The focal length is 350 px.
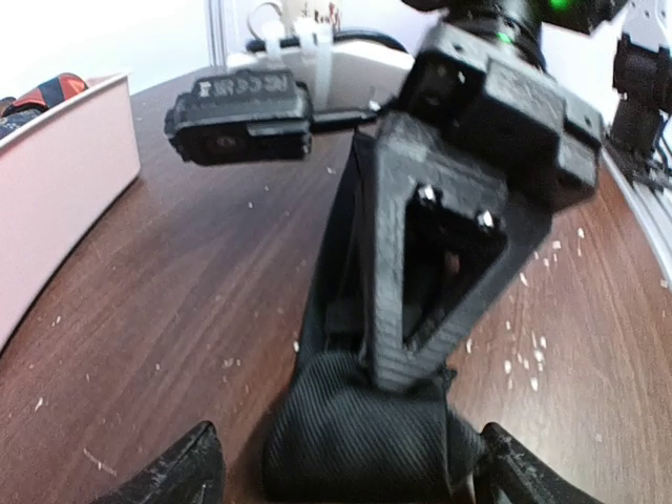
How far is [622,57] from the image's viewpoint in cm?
26.1

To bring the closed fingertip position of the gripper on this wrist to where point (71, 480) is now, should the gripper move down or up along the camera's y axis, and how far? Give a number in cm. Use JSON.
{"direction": "down", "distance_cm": 2.3}

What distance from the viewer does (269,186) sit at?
22.8 centimetres

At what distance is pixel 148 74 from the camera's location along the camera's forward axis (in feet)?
1.76

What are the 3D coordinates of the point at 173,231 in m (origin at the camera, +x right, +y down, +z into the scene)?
(-0.100, -0.018, 0.189)

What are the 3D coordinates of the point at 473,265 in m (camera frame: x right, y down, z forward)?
(0.044, 0.001, 0.117)

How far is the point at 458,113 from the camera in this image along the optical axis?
98mm

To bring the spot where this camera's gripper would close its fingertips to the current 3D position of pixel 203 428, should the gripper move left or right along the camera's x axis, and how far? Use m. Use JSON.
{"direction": "left", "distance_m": 0.040}

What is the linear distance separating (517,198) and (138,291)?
6.62 inches

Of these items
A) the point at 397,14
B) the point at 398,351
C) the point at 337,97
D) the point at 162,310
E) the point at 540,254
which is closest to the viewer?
the point at 398,351

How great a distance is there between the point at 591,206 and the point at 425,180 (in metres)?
0.21

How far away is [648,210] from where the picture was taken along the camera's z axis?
0.23 meters

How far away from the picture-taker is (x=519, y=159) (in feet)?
0.32

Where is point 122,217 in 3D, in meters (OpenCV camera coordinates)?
(-0.147, -0.030, 0.200)

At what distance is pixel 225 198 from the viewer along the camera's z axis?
21.6cm

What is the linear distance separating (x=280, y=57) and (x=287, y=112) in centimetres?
2.3

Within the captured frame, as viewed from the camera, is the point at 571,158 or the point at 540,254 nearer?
the point at 571,158

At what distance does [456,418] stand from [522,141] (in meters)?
0.08

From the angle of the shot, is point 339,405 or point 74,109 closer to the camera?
point 339,405

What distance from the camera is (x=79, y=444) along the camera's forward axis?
0.304 feet

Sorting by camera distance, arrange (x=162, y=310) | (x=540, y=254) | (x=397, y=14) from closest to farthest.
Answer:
(x=162, y=310), (x=540, y=254), (x=397, y=14)

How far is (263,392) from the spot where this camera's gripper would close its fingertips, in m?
0.04

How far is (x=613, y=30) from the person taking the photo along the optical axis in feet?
1.20

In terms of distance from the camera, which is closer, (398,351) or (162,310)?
(398,351)

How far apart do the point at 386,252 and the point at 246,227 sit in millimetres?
115

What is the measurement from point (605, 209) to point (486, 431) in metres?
0.24

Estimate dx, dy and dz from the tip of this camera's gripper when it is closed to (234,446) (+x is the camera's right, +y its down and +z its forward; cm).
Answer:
(-3.8, 0.8, 0.9)
